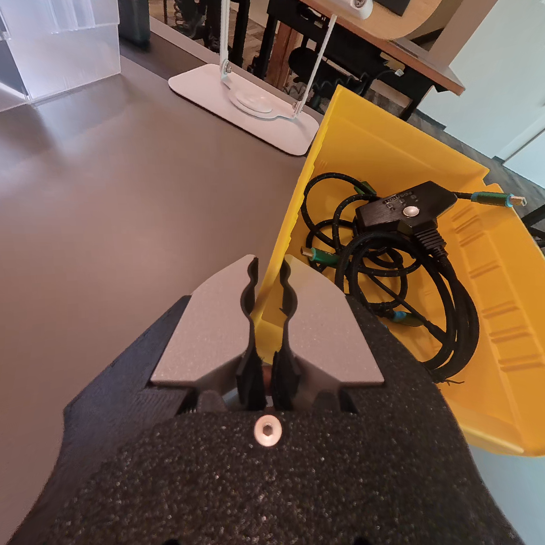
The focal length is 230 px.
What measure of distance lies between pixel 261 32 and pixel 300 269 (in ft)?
15.04

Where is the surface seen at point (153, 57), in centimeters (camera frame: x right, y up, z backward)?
(-18.9, 34.1, -36.2)

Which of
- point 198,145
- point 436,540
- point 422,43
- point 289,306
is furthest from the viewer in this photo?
point 422,43

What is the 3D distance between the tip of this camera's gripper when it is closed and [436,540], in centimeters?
12.3

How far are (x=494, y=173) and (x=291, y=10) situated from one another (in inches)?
147.82

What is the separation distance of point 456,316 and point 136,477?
0.24 meters

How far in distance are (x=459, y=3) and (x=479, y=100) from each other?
5.092ft

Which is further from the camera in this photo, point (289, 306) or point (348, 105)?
point (348, 105)

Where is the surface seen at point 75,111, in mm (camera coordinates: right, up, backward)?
(-210, 171, -244)

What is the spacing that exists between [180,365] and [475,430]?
0.19 meters

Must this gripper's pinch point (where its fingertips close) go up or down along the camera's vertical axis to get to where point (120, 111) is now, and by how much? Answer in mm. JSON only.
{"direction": "up", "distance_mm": 180}

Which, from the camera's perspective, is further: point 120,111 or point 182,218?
point 120,111

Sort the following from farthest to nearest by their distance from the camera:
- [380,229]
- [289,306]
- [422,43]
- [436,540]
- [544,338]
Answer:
[422,43]
[380,229]
[544,338]
[289,306]
[436,540]

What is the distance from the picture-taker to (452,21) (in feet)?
11.16

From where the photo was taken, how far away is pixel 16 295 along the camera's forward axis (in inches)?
5.66

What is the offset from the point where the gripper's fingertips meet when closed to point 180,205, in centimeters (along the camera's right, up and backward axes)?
(-8.9, 5.8, -8.1)

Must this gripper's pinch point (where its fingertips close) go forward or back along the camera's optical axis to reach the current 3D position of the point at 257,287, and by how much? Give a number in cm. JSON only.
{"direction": "forward", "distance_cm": 5.9}

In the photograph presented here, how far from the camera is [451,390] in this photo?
199 mm

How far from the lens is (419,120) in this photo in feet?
11.50

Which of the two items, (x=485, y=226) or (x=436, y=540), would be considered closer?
(x=436, y=540)

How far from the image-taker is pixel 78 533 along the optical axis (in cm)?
3.7

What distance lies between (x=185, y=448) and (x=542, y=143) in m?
5.49

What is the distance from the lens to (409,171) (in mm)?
292

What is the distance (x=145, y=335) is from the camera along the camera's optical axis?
0.08m

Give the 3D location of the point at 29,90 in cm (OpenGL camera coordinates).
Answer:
(-24.1, 18.0, -22.7)

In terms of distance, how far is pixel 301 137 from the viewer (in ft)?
1.24

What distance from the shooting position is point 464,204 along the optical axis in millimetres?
272
